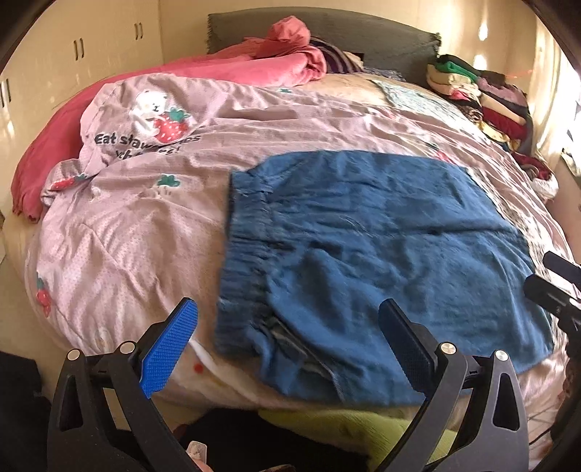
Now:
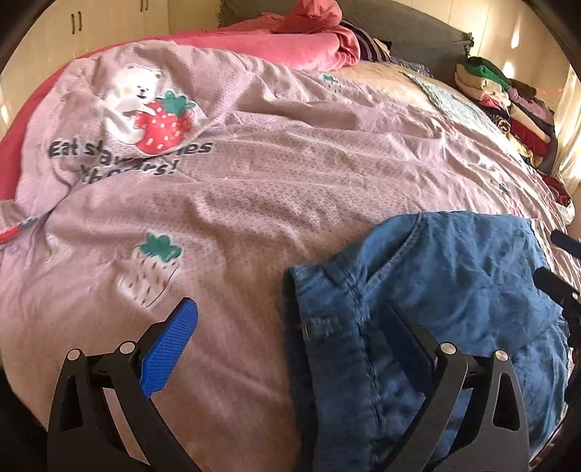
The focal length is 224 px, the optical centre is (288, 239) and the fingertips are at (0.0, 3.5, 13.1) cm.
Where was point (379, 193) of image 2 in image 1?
[295, 147]
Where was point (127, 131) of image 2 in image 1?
[149, 129]
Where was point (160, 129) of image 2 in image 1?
[169, 129]
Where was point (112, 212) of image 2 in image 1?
[140, 169]
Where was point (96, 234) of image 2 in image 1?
[129, 180]
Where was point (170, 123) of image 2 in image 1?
[175, 126]
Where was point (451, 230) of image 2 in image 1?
[342, 156]
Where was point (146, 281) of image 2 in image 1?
[160, 195]
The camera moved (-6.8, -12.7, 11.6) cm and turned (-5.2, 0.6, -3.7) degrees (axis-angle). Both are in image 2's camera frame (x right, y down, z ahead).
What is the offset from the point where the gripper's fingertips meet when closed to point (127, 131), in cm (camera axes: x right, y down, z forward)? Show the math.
Same point in image 1: (149, 129)
Lens distortion: too large to triangulate
Estimated depth ≈ 17.6 cm
Right of the camera ≈ -17.7 cm
Down from the camera ≈ -11.8 cm
Offset = (right, down, depth) - fingertips = (-17.7, -11.8, 17.6) - (0.0, 3.5, 13.1) = (-17.7, -15.3, 4.5) cm
Would closing now pinch that exact spot? no
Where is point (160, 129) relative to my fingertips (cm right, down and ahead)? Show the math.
Same point in image 1: (169, 129)
Lens distortion: too large to triangulate
Estimated depth ≈ 20.6 cm
Right of the camera ≈ -14.9 cm
Down from the camera ≈ -12.8 cm
Offset = (right, down, depth) - fingertips = (-14.9, -12.8, 20.6) - (0.0, 3.5, 13.1) = (-14.9, -16.3, 7.5) cm
Would closing now pinch that exact spot? no
